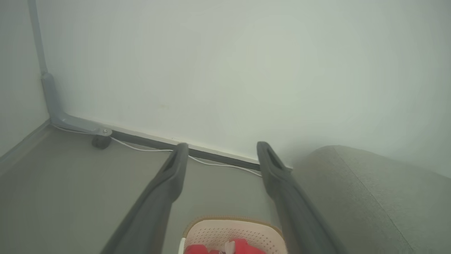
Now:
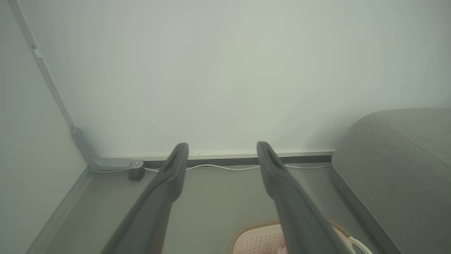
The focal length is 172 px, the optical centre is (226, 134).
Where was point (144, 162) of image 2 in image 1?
[113, 131]
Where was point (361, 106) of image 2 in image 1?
[326, 136]
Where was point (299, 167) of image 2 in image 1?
[261, 175]
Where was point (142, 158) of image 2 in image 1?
[112, 127]
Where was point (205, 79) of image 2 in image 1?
[201, 69]
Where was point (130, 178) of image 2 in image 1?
[93, 144]
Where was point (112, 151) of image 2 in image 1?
[80, 111]
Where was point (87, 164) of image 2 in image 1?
[49, 116]
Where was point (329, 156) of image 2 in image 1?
[288, 172]
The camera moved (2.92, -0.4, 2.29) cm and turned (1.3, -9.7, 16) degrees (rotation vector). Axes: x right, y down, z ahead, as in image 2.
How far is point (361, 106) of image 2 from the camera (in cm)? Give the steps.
In image 1: (326, 136)
Lens distortion: small
Corrected for the turn = (326, 136) rotated by (-1.3, 9.7, -16) degrees = (366, 105)
Disparity in x = 366 - 361 = 5 px, too small to triangulate
Depth ~ 67.3 cm
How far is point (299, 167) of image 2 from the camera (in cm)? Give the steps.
In image 1: (261, 175)
Lens distortion: small
Corrected for the turn = (261, 175) rotated by (-1.3, 9.7, -16) degrees = (304, 165)
Disparity in x = 304 - 299 = 5 px, too small to triangulate
Depth ~ 80.8 cm
